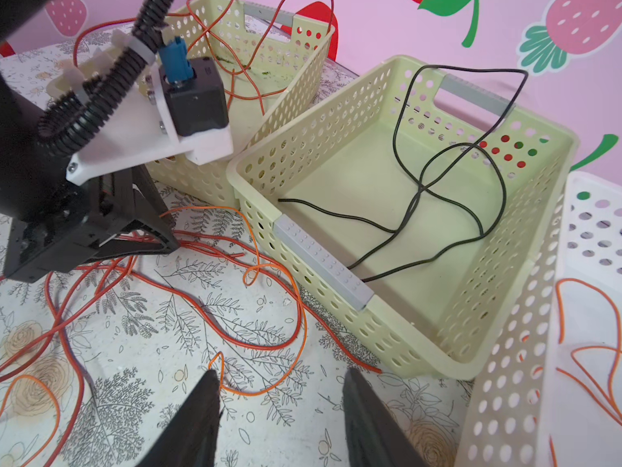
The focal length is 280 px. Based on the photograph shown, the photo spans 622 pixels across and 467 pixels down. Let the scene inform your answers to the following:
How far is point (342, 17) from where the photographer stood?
0.48 m

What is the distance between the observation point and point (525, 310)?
0.22 m

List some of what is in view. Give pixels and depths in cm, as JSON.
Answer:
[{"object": "baskets", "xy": [321, 267], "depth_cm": 18.2}]

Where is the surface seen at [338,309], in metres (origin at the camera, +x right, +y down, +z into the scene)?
(0.021, 0.058, 0.231)

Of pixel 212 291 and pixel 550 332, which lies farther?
pixel 212 291

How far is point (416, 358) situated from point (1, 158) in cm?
24.7

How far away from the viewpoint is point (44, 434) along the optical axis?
0.17 m

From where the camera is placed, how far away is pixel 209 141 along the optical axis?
15.6cm

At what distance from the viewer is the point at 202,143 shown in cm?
15.5

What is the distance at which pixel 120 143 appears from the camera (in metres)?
0.14

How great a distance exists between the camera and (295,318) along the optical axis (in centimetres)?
24.5

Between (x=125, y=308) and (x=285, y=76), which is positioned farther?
(x=285, y=76)

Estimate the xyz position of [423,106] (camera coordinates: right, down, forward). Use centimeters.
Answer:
(14.3, -15.3, 37.0)

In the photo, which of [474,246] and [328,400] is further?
[474,246]

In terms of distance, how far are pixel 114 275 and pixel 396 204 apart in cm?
30.2

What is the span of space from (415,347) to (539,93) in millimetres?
377

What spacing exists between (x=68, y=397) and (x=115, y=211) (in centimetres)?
15.3

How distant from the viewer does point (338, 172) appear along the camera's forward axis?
344 mm
